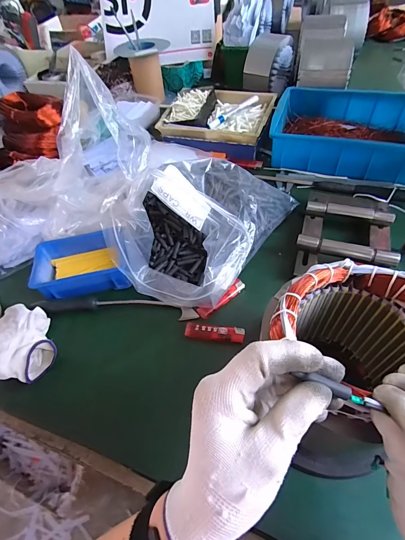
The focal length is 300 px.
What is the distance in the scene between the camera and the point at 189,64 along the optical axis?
942 millimetres

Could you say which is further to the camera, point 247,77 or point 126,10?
point 126,10

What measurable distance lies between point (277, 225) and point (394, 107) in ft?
1.41

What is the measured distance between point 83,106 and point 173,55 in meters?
0.45

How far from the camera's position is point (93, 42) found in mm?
1312

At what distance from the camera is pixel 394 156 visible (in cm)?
56.0

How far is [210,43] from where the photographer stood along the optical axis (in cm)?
91.6

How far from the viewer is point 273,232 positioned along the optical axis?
1.795 feet

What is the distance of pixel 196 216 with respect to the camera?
48.1 cm

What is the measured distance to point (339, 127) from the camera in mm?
656

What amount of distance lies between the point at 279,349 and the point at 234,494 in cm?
8.0

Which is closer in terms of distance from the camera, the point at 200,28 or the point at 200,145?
the point at 200,145

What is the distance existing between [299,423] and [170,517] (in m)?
0.10

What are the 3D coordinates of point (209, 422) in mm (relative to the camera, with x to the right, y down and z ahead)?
(4, 87, 173)

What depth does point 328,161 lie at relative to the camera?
2.020 feet

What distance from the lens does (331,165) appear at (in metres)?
0.62

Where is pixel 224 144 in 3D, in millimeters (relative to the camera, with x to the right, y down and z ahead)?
(51, -285, 689)

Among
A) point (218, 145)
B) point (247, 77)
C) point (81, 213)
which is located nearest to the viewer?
point (81, 213)

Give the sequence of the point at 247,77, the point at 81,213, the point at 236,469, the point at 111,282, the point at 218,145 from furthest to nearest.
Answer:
the point at 247,77, the point at 218,145, the point at 81,213, the point at 111,282, the point at 236,469

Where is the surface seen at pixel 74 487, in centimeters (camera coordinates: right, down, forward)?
(-33.6, 57.3, 80.0)

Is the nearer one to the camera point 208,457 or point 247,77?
point 208,457

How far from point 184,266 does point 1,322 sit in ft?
0.93

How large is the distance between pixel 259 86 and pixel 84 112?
1.462 ft
